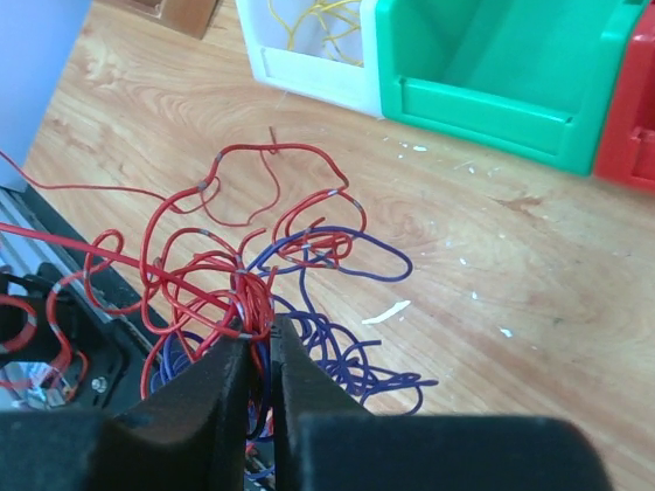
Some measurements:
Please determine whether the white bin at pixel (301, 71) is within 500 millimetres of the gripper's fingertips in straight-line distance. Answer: Yes.
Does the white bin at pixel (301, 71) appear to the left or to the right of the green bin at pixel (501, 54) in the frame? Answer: Left.
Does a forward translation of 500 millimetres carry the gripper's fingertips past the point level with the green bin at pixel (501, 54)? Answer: Yes.
